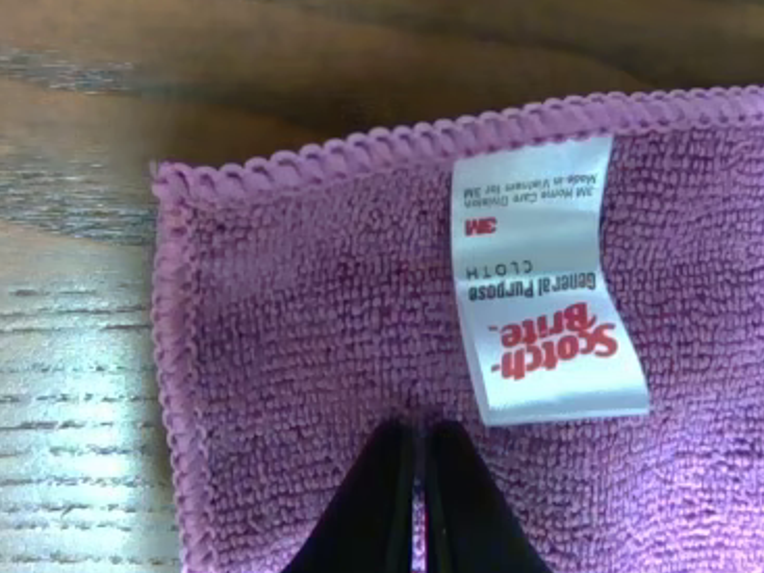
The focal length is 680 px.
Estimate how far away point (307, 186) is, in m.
0.087
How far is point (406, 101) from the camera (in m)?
0.090
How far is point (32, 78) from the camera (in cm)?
8.4
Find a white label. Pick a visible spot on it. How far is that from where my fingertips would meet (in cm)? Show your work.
Where the fingertips would meet: at (406, 453), depth ≈ 9.5 cm
White label: at (554, 361), depth ≈ 9.4 cm
Ahead = object depth − fingertip depth = 9.4 − 9.5 = -0.1 cm
Right of the fingertips ≈ 2.1 cm
Down from the fingertips ≈ -1.3 cm
Distance = √(ahead² + right² + down²) = √((-0.1)² + 2.1² + (-1.3)²) = 2.5 cm
